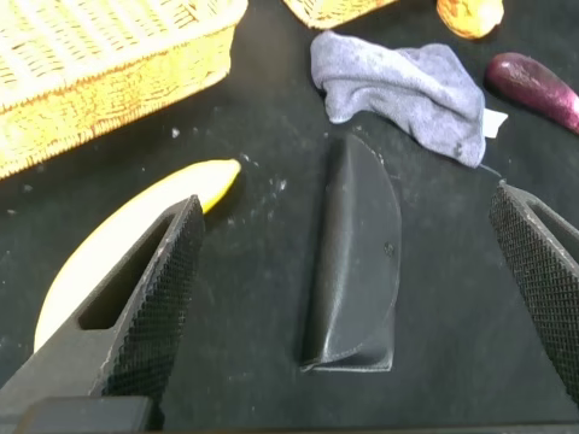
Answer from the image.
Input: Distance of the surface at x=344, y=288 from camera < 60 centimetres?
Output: yes
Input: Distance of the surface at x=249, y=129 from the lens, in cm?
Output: 32.3 centimetres
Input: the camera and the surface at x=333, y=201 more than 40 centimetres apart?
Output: no
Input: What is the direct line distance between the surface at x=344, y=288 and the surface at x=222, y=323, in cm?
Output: 8.4 centimetres
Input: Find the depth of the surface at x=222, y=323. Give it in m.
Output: 0.262 metres
